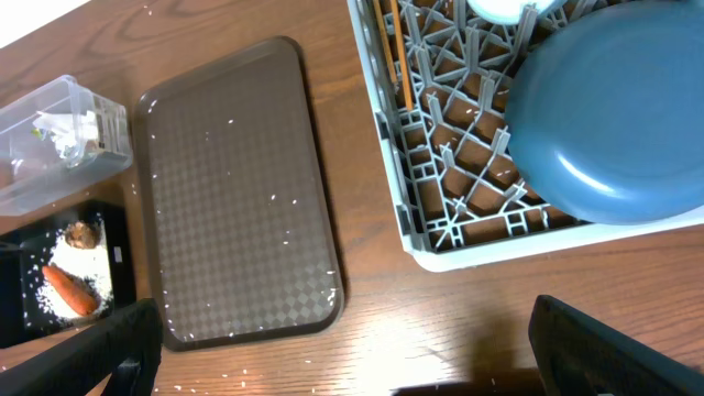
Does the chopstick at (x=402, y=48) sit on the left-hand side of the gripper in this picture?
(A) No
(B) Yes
(A)

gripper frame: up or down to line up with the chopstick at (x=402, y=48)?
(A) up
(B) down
(A)

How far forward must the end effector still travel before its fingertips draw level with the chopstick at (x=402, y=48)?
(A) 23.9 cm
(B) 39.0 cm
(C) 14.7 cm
(B)

